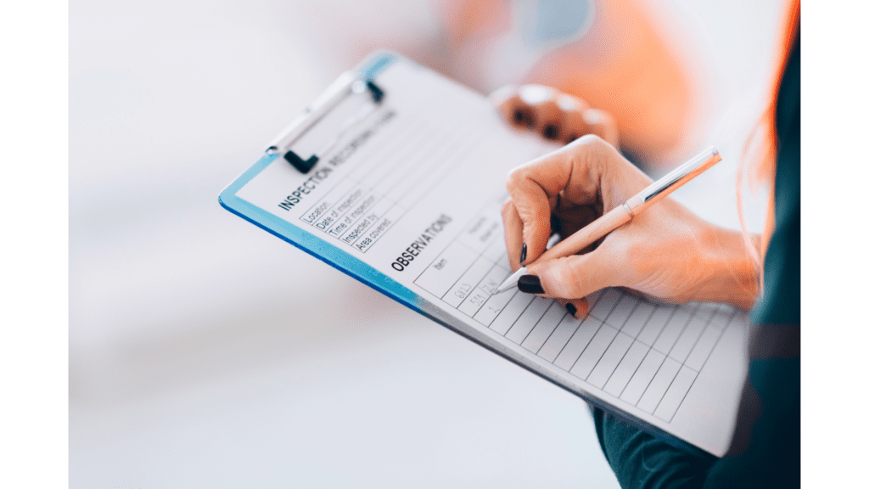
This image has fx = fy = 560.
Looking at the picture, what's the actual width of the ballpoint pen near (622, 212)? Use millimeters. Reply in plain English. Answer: To grasp the ballpoint pen near (622, 212), the gripper must open about 9 mm.
